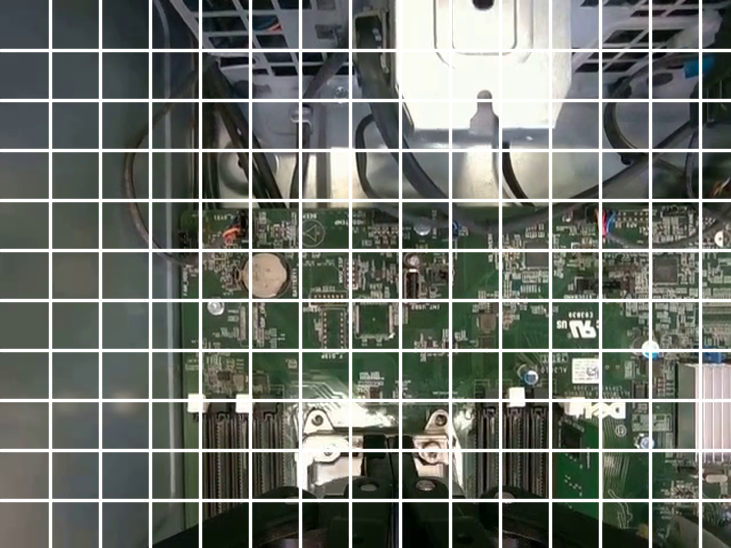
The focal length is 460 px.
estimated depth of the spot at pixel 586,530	9.3cm
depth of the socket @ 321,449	20.2cm
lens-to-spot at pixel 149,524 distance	18.1cm
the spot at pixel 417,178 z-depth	15.0cm
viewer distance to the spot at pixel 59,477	13.0cm
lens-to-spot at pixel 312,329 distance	20.7cm
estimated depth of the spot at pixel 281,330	20.7cm
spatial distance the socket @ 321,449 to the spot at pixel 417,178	12.6cm
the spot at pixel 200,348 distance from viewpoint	20.8cm
